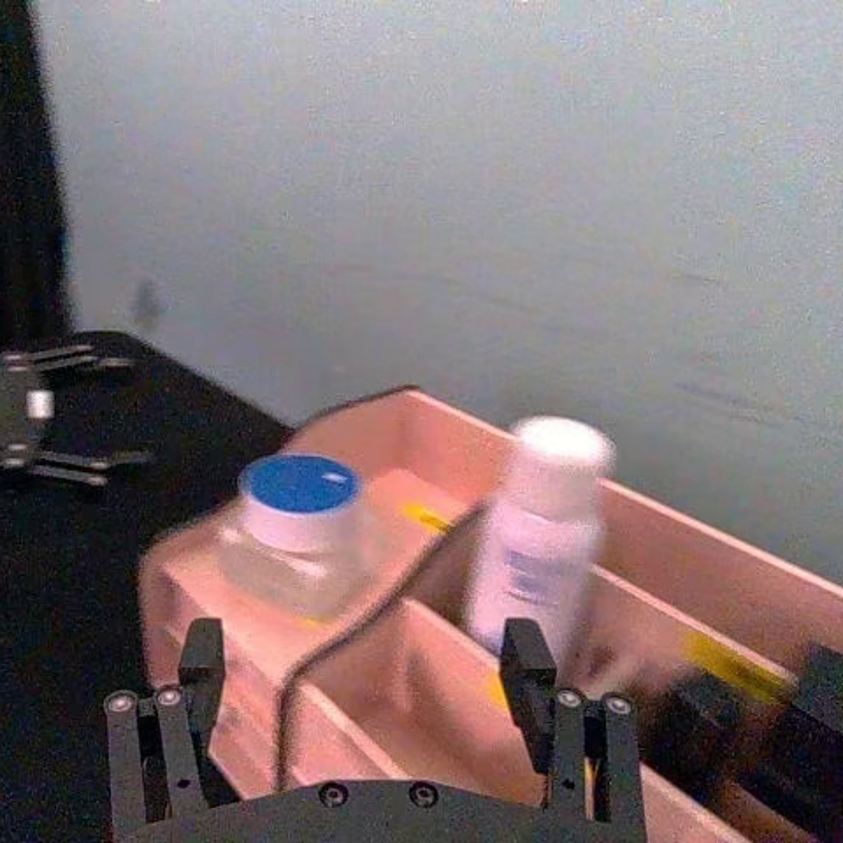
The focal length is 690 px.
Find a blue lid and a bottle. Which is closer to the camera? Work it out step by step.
Blue lid: pixel (306, 483), depth ≈ 31.2 cm
Bottle: pixel (543, 531), depth ≈ 25.3 cm
Comparison: 25.3 < 31.2
Closer: bottle
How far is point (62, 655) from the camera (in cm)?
39.5
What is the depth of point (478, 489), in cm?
40.1
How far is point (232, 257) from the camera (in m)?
0.688
